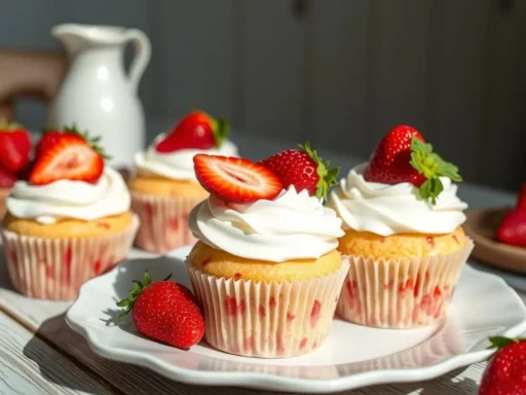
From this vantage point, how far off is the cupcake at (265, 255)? 57.8 centimetres
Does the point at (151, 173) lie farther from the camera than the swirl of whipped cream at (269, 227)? Yes
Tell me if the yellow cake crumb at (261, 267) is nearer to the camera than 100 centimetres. Yes
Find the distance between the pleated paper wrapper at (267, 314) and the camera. 58.9 centimetres
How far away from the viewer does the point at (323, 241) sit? 59.3 centimetres
